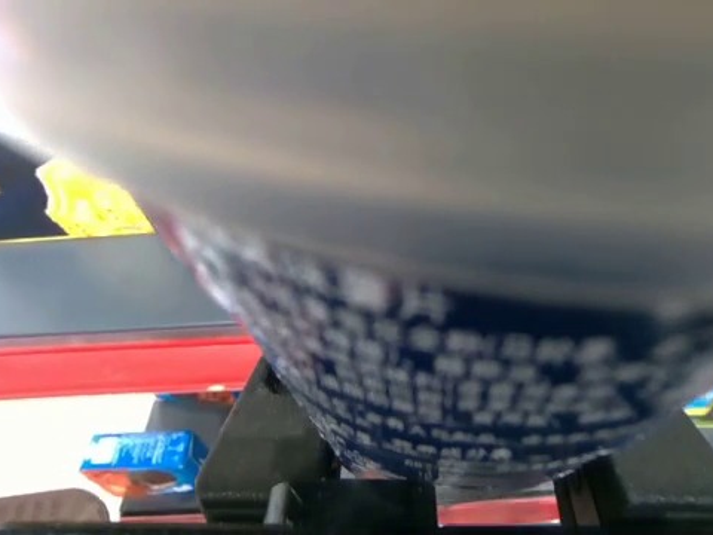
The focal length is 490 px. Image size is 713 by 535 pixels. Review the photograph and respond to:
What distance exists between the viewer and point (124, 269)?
1.262 ft

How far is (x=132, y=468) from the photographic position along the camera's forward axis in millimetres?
600

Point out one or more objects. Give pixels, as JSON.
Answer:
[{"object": "rounded blue printed pack", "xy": [440, 370]}, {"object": "blue packet", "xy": [471, 370]}]

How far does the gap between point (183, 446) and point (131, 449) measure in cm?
6.2

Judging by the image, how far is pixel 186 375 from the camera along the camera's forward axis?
1.160ft

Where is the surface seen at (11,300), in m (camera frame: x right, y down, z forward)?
(-0.253, 0.025, 0.377)

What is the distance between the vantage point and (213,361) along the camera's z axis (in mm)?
349

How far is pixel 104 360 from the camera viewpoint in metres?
0.353

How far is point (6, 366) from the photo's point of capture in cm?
35.9

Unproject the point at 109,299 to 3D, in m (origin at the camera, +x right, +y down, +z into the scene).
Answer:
(-0.179, 0.023, 0.368)

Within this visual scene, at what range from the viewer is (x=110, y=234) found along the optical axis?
0.407 meters

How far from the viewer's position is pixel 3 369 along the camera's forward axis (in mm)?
360

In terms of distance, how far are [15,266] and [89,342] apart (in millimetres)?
105
